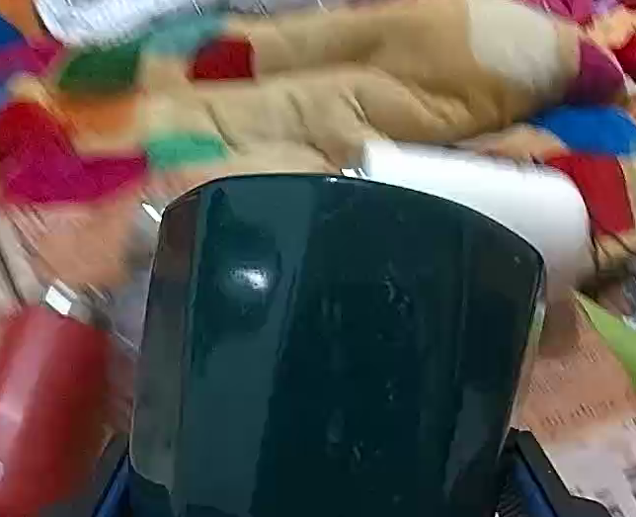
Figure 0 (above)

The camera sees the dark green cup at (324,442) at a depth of 8.4 cm.
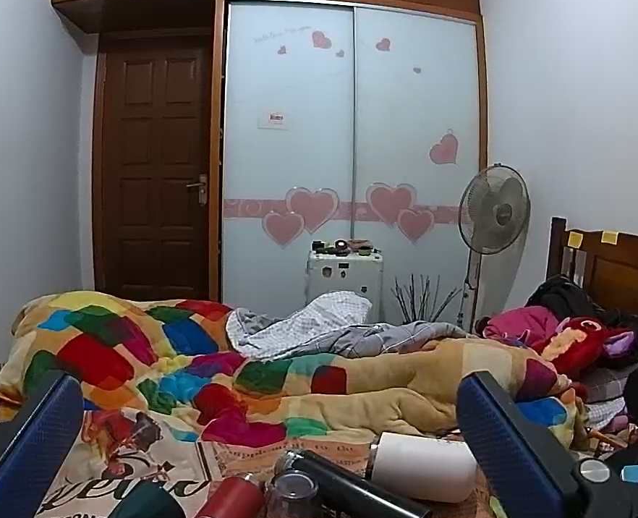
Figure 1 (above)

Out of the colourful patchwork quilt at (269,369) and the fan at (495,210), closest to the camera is the colourful patchwork quilt.
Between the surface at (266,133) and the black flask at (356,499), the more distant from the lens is the surface at (266,133).
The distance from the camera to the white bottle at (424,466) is 50.5 cm.
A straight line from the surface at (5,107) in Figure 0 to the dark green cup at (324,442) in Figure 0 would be 69.9 cm long.
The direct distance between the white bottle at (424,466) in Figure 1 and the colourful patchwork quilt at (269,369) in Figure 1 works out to 61.1 cm.
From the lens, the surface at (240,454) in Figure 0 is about 8.4 cm away.
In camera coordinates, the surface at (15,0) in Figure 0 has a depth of 86.0 cm.
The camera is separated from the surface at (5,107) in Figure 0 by 63.8 cm.
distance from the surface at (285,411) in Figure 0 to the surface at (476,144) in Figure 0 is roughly 64.6 cm
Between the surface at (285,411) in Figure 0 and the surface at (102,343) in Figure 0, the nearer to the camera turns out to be the surface at (285,411) in Figure 0.
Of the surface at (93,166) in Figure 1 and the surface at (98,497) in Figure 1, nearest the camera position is the surface at (98,497) in Figure 1.
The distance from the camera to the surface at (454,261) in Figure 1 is 255.5 cm.
